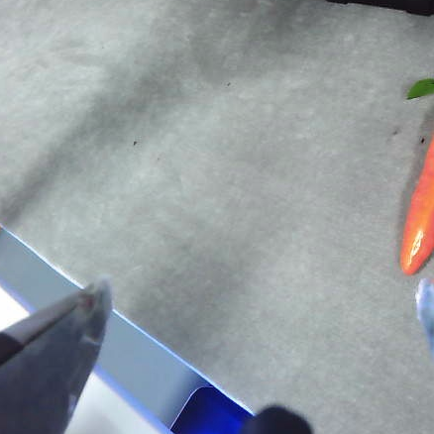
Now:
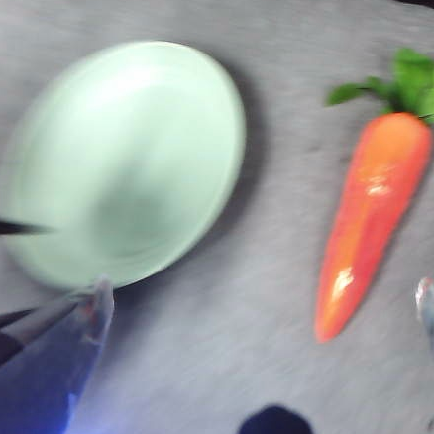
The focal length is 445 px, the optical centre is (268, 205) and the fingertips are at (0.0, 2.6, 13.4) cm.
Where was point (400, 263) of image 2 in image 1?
out of view
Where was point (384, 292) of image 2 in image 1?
out of view
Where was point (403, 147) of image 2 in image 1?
out of view
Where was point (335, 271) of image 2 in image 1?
[417, 220]
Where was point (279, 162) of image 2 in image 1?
[366, 142]
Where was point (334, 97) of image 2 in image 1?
[414, 91]
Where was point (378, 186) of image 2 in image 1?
out of view
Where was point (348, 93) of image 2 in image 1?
[425, 88]
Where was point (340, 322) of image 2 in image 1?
[421, 260]
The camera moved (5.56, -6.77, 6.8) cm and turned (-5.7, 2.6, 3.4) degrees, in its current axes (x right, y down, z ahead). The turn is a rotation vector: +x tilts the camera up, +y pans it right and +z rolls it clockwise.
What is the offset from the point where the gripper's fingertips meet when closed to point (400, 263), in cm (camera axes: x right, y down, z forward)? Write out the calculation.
Same point in image 1: out of view, so can't triangulate
Estimated depth ~ 27.5 cm
Right of the camera = (x - centre x) * depth / focal length = (400 - 268) * 27.5 / 445 = 8.2 cm
Down from the camera = (y - centre y) * depth / focal length = (263 - 205) * 27.5 / 445 = 3.6 cm
Offset = (right, down, depth) - fingertips = (8.2, 3.6, 27.5) - (0.0, 2.6, 13.4) = (8.2, 1.0, 14.1) cm
Would the fingertips close on that exact spot? no
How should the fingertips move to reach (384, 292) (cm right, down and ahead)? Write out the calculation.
Same point in image 1: out of view, so can't triangulate
Estimated depth ~ 27.3 cm
Right of the camera = (x - centre x) * depth / focal length = (384 - 268) * 27.3 / 445 = 7.1 cm
Down from the camera = (y - centre y) * depth / focal length = (292 - 205) * 27.3 / 445 = 5.3 cm
Offset = (right, down, depth) - fingertips = (7.1, 5.3, 27.3) - (0.0, 2.6, 13.4) = (7.1, 2.7, 13.9) cm
Would the fingertips close on that exact spot? no
